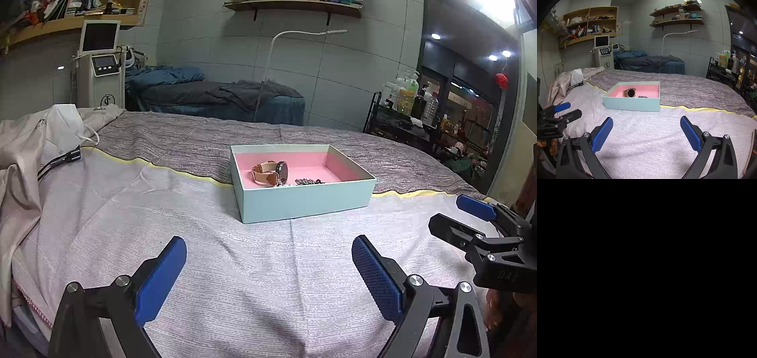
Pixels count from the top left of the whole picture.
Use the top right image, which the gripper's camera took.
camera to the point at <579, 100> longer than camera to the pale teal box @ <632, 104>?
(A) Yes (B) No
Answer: A
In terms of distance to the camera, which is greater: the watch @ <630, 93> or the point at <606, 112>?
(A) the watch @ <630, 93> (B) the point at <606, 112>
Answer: A
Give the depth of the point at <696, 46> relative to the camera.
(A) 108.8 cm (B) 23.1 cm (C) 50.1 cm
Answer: A
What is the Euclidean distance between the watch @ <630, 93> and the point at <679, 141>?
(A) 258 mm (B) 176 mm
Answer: A
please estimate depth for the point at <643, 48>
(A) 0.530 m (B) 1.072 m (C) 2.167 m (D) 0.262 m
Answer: C
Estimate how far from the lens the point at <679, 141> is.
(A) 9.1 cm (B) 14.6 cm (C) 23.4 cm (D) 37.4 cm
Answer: B
